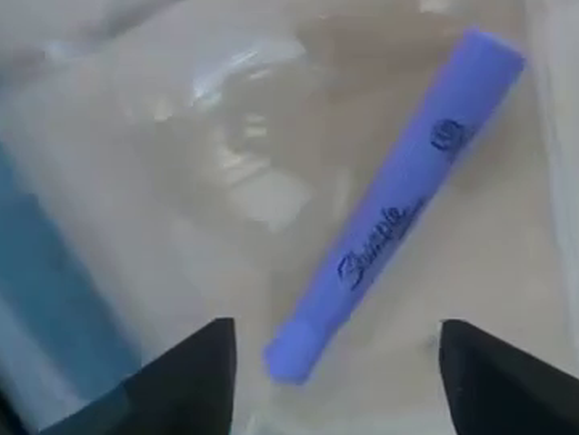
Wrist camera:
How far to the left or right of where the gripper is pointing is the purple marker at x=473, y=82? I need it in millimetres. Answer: right: 35 millimetres
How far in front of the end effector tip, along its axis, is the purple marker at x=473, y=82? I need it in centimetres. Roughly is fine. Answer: 5 centimetres
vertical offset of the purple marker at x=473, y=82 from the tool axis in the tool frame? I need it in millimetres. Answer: up: 52 millimetres
